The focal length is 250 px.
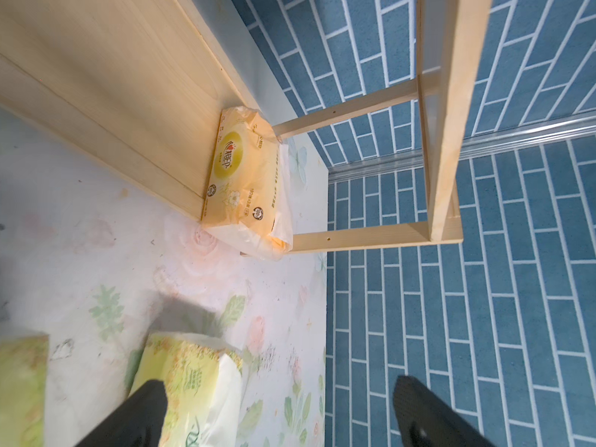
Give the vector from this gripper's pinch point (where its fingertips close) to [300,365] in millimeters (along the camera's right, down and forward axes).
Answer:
(11, 192, 360)

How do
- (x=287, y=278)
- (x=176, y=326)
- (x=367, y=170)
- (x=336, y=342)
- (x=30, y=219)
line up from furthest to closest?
(x=367, y=170), (x=336, y=342), (x=287, y=278), (x=176, y=326), (x=30, y=219)

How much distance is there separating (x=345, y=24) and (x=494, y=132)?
439mm

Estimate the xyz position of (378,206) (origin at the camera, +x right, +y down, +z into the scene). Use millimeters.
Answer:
(209, -39, 683)

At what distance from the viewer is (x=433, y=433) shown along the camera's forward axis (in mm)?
69

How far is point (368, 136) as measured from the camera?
2.094 ft

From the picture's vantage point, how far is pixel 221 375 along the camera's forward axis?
193mm

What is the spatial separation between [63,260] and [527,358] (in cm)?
71.5

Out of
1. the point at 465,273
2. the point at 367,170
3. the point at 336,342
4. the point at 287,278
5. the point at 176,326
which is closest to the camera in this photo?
the point at 176,326

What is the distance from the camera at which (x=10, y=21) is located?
4.69 inches

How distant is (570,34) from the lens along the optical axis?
0.425 m

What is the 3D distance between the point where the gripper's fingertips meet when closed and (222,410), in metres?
0.143

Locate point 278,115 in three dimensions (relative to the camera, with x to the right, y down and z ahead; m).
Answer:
(-0.036, -0.174, 0.447)

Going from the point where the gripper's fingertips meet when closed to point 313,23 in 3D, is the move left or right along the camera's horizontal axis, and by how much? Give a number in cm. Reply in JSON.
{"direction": "right", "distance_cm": 2.9}

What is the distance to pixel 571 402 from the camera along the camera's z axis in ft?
1.502

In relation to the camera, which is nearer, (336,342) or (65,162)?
(65,162)

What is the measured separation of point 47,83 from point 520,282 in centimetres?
73.6

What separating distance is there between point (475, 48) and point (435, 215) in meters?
0.113

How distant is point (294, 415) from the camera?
16.30 inches

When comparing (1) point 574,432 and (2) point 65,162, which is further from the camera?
(1) point 574,432

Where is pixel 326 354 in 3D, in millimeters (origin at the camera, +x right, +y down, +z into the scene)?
(72, 318, 634)

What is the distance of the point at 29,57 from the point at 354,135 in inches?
23.40

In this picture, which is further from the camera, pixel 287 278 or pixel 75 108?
pixel 287 278

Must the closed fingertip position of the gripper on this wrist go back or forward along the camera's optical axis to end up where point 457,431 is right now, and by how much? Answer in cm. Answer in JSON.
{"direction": "back", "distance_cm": 2.7}

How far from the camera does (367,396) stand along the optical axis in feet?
1.875

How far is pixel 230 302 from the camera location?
285mm
